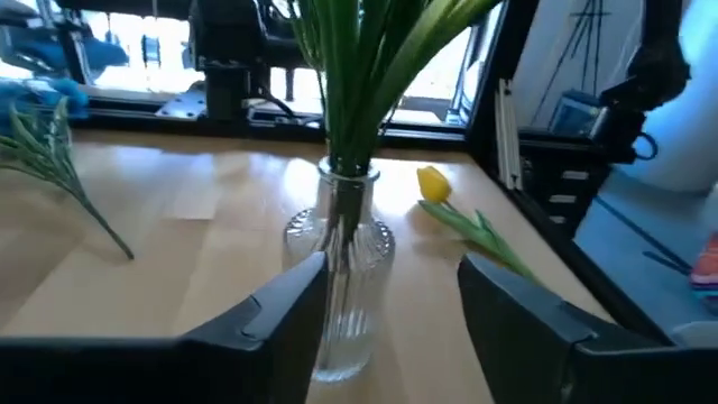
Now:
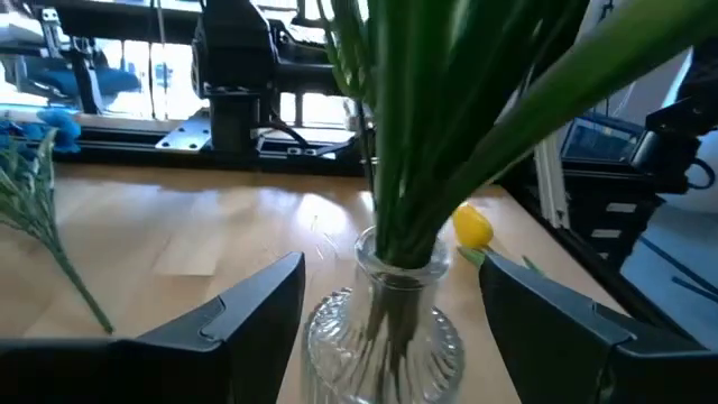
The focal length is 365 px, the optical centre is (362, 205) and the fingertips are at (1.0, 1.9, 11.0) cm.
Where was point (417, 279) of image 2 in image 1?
[359, 182]
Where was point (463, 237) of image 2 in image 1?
[426, 192]
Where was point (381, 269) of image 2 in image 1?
[331, 179]
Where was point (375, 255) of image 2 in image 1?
[330, 171]
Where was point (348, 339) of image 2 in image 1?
[317, 235]
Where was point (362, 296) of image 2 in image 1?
[324, 200]
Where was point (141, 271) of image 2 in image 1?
[152, 215]
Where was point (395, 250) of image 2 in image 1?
[342, 163]
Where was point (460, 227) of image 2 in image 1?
[423, 184]
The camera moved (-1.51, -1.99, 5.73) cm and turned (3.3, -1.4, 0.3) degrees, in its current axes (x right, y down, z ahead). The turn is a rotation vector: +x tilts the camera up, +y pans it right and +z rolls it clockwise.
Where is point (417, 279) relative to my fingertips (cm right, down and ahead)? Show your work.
Match in image 1: (359, 182)
Lens distortion: small
With the camera's turn undone = (359, 182) rotated by (-3.3, 1.4, -0.3) degrees = (368, 203)
Shift in y = 203 - 279 = -76 px
Pixels from centre = 203 - 205 = -2 px
Depth = (focal length · move down - pixels from centre · move ahead) / shift = (365 · (-1.99) - (-2) · 5.73) / (-76) = (-726.35 - (-11.46)) / (-76) = -714.89 / (-76) = 9.4 cm
Right of the camera = (x - centre x) · depth / focal length = (417 - 362) · 9.4 / 365 = 1.4 cm
Down from the camera = (y - centre y) · depth / focal length = (279 - 205) · 9.4 / 365 = 1.9 cm
Offset = (right, down, depth) - fingertips = (1.4, 1.9, 9.4) - (1.0, 1.9, 11.0) = (0.4, 0.0, -1.6) cm
Is that point where the fingertips would close? yes
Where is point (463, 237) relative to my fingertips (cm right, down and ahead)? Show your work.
Match in image 1: (426, 192)
Lens distortion: small
With the camera's turn undone = (426, 192) rotated by (-3.3, 1.4, -0.3) degrees = (435, 213)
Shift in x = 435 - 463 = -28 px
Pixels from centre = 435 - 362 = 73 px
Depth = (focal length · move right - pixels from centre · move ahead) / shift = (365 · (-1.51) - 73 · 5.73) / (-28) = (-551.15 - 418.29) / (-28) = -969.44 / (-28) = 34.6 cm
Right of the camera = (x - centre x) · depth / focal length = (463 - 362) · 34.6 / 365 = 9.6 cm
Down from the camera = (y - centre y) · depth / focal length = (237 - 205) · 34.6 / 365 = 3.0 cm
Offset = (right, down, depth) - fingertips = (9.6, 3.0, 34.6) - (1.0, 1.9, 11.0) = (8.6, 1.1, 23.6) cm
Is that point where the fingertips would close? no
